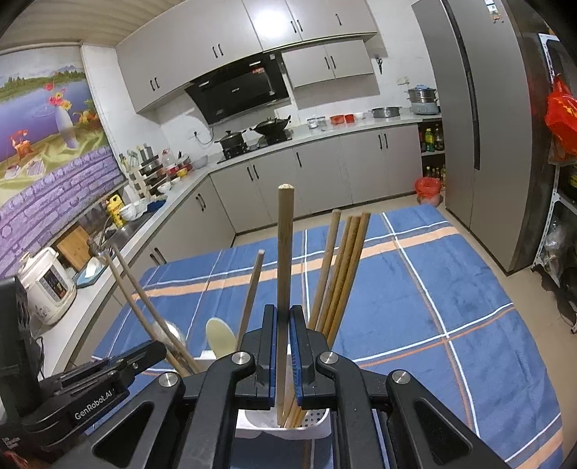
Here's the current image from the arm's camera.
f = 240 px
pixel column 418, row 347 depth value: 0.24 meters.
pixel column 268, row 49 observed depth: 1.57 meters.
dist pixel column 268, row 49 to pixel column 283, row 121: 0.73 meters.
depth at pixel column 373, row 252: 0.41 meters.
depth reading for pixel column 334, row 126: 2.03 meters.
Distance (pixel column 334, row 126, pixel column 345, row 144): 0.30 meters.
